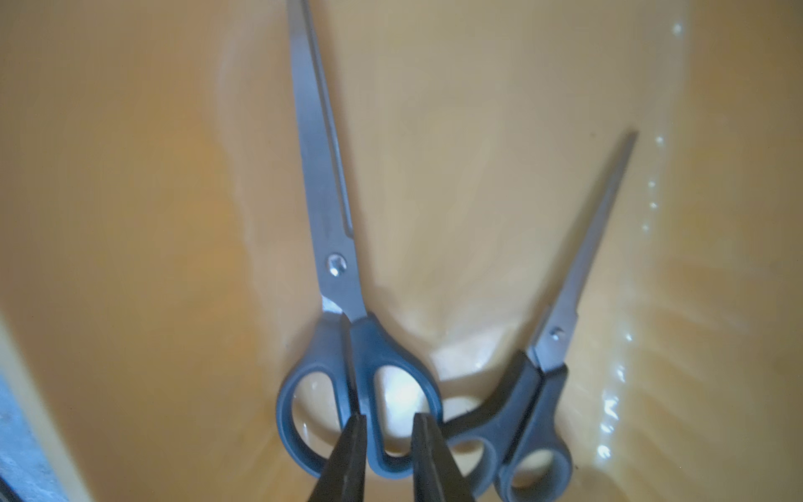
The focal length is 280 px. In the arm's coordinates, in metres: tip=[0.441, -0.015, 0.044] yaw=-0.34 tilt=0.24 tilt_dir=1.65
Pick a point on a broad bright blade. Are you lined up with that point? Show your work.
Broad bright blade: at (324, 182)
Going straight down, the gripper lands at: (399, 373)
Offset right in the picture ≈ -0.027 m
Offset up in the picture ≈ 0.072 m
Picture right, in the arm's axes = (cos(yaw), sin(yaw)) = (cos(-0.34), sin(-0.34)) = (0.943, -0.333)
Picture up, in the arm's axes = (-sin(yaw), cos(yaw)) = (0.333, 0.943)
Move = offset right × picture right + offset up × picture up = -0.027 × (0.943, -0.333) + 0.072 × (0.333, 0.943) = (-0.001, 0.077) m
Target = tip + move = (0.441, -0.015) + (-0.001, 0.077) = (0.440, 0.062) m
Distance to move = √((-0.001)² + 0.077²) = 0.077 m
Lined up (within 0.02 m)? 0.077 ≥ 0.02, so no
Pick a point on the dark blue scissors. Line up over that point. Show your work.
Dark blue scissors: at (352, 347)
Going straight down, the gripper lands at: (399, 373)
Offset right in the picture ≈ -0.019 m
Offset up in the picture ≈ 0.012 m
Picture right, in the arm's axes = (cos(yaw), sin(yaw)) = (cos(-0.34), sin(-0.34)) = (0.943, -0.333)
Picture up, in the arm's axes = (-sin(yaw), cos(yaw)) = (0.333, 0.943)
Move = offset right × picture right + offset up × picture up = -0.019 × (0.943, -0.333) + 0.012 × (0.333, 0.943) = (-0.014, 0.018) m
Target = tip + move = (0.441, -0.015) + (-0.014, 0.018) = (0.427, 0.003) m
Distance to move = √((-0.014)² + 0.018²) = 0.023 m
Lined up before the move (within 0.02 m)? 0.023 ≥ 0.02, so no
